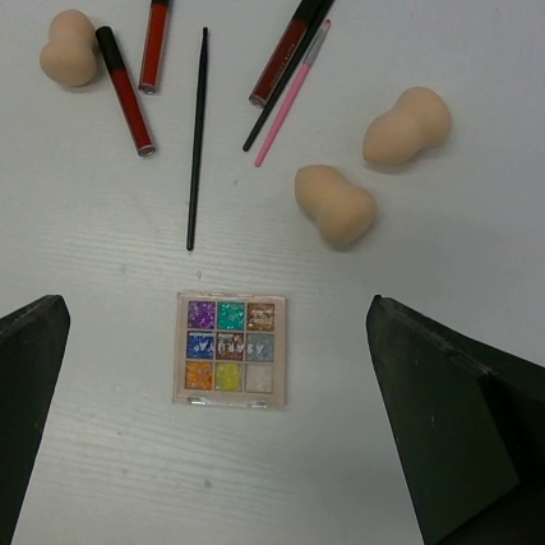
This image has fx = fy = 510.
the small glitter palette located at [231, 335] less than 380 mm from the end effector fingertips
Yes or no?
Yes
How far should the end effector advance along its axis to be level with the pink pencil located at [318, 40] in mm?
About 254 mm
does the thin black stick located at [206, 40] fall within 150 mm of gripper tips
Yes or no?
No
